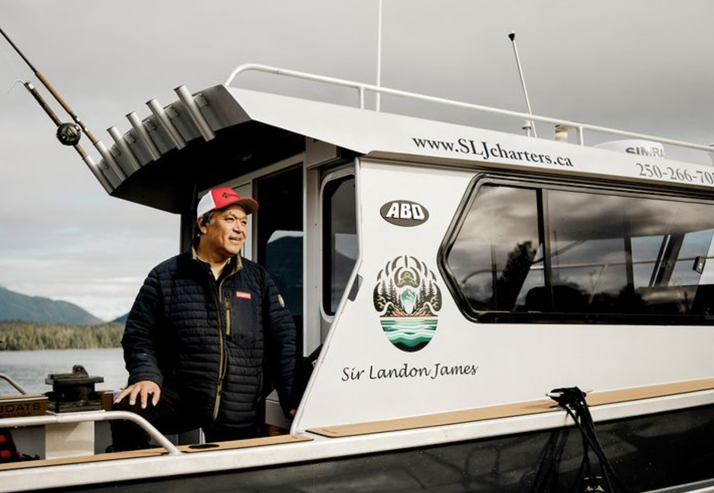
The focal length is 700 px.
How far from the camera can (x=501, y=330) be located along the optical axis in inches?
152

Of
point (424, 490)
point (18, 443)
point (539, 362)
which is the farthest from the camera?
point (18, 443)

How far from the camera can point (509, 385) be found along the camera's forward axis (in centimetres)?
386

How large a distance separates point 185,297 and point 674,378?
3.17m

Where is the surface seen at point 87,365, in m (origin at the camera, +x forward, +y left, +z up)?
(4.44, 1.72, -0.76)

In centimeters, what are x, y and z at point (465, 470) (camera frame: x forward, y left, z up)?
(335, -52, -108)

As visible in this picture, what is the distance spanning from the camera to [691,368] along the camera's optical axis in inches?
183

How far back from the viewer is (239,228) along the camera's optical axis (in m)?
3.68

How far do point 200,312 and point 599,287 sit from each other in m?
2.45

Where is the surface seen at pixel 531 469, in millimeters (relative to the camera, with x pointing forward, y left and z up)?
(3545, -888, -1139)

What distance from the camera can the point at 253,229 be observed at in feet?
15.1

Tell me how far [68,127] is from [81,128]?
10 cm

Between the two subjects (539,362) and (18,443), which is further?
(18,443)

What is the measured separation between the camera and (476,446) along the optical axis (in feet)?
11.2

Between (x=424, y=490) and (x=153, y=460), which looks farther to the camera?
(x=424, y=490)

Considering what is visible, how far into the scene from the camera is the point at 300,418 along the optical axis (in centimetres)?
329

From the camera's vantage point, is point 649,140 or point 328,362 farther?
point 649,140

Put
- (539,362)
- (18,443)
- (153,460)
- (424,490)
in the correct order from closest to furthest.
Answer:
1. (153,460)
2. (424,490)
3. (539,362)
4. (18,443)

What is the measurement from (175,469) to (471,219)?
2.06 metres

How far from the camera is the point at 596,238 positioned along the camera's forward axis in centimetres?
439

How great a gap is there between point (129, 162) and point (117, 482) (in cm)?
206

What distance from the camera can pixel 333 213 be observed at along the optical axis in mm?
3955

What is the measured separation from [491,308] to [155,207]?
271 cm
